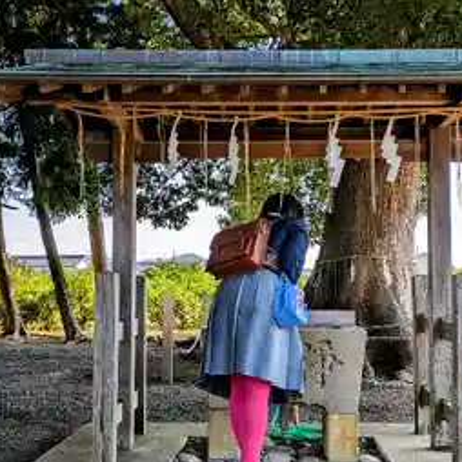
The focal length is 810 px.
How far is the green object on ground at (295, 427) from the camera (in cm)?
544.9
